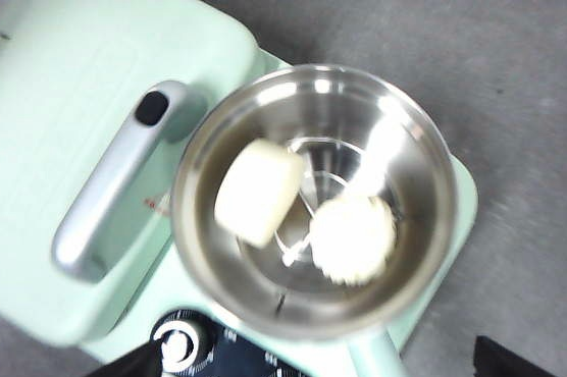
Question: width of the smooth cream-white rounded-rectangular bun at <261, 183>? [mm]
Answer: I'd estimate 40 millimeters.

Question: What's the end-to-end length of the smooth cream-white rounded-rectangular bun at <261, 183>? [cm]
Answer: 5.7 centimeters.

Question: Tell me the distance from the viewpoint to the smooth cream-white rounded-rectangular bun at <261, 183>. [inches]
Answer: The smooth cream-white rounded-rectangular bun at <261, 183> sits about 10.1 inches away.

